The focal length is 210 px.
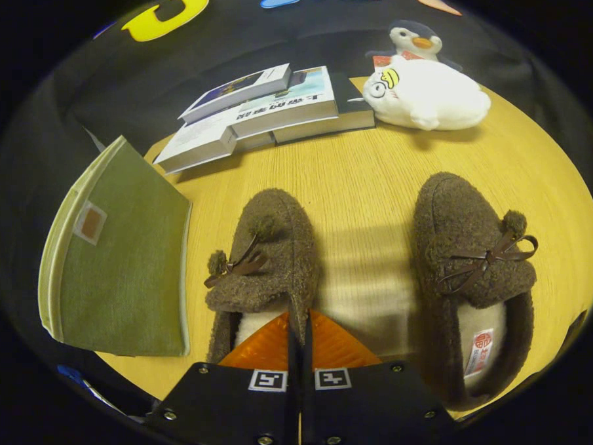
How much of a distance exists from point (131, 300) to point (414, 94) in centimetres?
42.0

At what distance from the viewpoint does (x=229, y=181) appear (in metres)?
0.32

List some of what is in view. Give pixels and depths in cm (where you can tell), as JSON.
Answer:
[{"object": "box", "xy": [118, 261], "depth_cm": 15.2}, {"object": "penguin", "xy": [416, 41]}, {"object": "wooden table", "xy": [367, 176], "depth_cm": 24.6}, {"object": "white plush toy", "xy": [429, 94], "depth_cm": 18.6}]

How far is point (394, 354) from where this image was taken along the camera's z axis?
144 mm

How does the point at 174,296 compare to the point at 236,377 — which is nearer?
the point at 236,377

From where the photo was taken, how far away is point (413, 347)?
14.1 centimetres

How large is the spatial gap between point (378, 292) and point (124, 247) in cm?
25.6

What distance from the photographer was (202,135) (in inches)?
11.72

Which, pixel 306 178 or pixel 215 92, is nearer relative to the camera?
pixel 306 178

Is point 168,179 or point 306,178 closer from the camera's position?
point 306,178

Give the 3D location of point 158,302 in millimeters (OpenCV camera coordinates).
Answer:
(-155, 100, 189)

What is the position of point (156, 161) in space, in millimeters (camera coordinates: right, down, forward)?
(-251, -128, 312)

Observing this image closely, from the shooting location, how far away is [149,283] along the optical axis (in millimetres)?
185

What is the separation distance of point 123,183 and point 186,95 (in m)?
0.57

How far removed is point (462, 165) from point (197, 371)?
1.081ft

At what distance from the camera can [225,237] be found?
270mm

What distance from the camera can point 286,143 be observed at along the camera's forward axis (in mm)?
322

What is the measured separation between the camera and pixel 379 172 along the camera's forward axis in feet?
0.80
